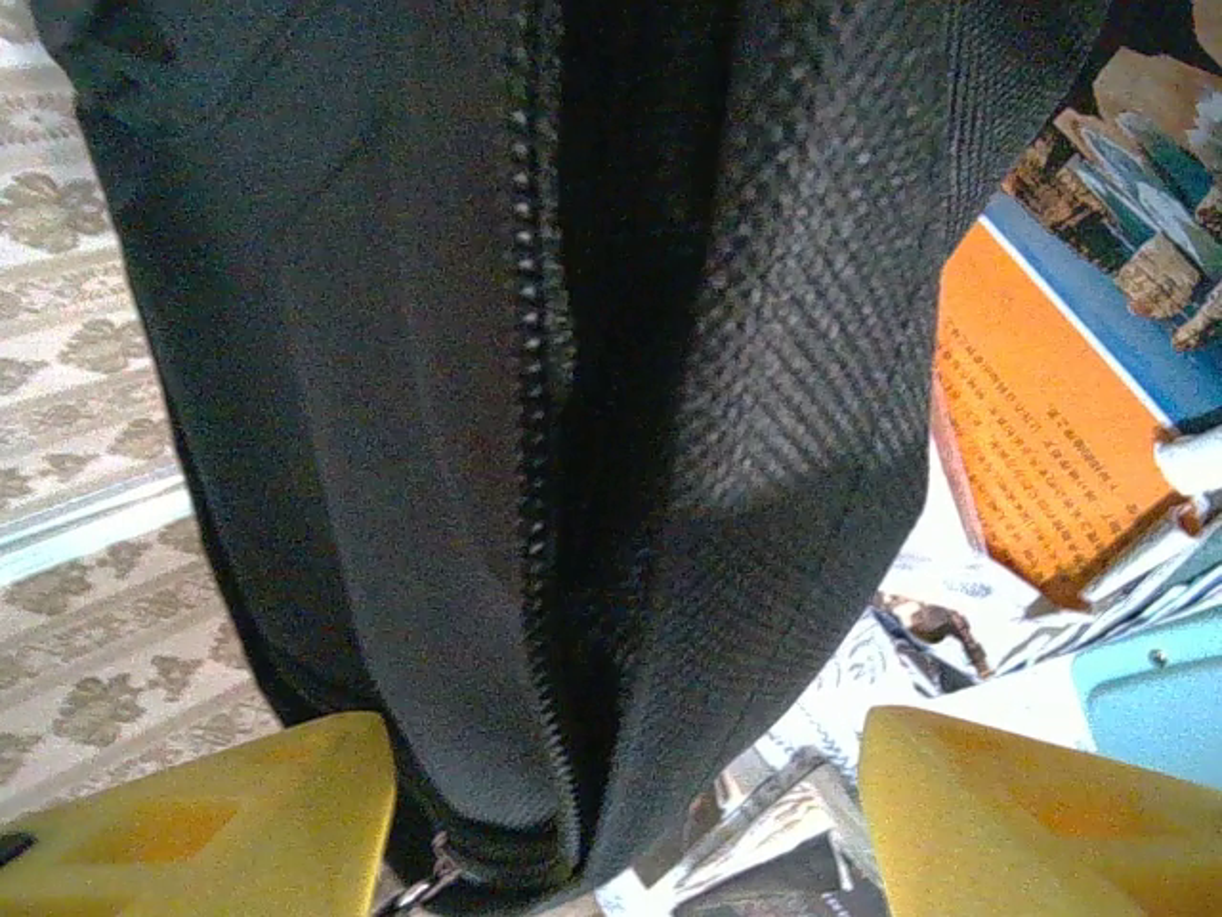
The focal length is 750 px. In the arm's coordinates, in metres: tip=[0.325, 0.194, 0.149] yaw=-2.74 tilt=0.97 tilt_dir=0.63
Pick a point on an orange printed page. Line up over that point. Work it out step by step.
Orange printed page: pixel (1054, 434)
Spot straight below the gripper: (1110, 425)
Gap right in the picture ≈ -0.009 m
Gap up in the picture ≈ -0.007 m
Picture right, in the arm's axes = (cos(yaw), sin(yaw)) = (cos(-2.74), sin(-2.74)) = (-0.920, -0.391)
Picture up, in the arm's axes = (-sin(yaw), cos(yaw)) = (0.391, -0.920)
Move = gap right · picture right + gap up · picture up = -0.009 · (-0.920, -0.391) + (-0.007) · (0.391, -0.920) = (0.006, 0.010) m
New position = tip + move = (0.325, 0.194) + (0.006, 0.010) = (0.331, 0.204) m
Length of the move = √(0.006² + 0.010²) = 0.012 m
Lined up before the move (within 0.02 m)? 0.012 < 0.02, so yes
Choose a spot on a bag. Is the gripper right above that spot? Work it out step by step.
Bag: pixel (646, 371)
Spot straight below the gripper: (1110, 425)
Gap right in the picture ≈ -0.004 m
Gap up in the picture ≈ 0.049 m
Picture right, in the arm's axes = (cos(yaw), sin(yaw)) = (cos(-2.74), sin(-2.74)) = (-0.920, -0.391)
Picture up, in the arm's axes = (-sin(yaw), cos(yaw)) = (0.391, -0.920)
Move = gap right · picture right + gap up · picture up = -0.004 · (-0.920, -0.391) + 0.049 · (0.391, -0.920) = (0.023, -0.044) m
New position = tip + move = (0.325, 0.194) + (0.023, -0.044) = (0.348, 0.150) m
Length of the move = √(0.023² + (-0.044)²) = 0.050 m
Lined up (within 0.02 m)? 0.050 ≥ 0.02, so no
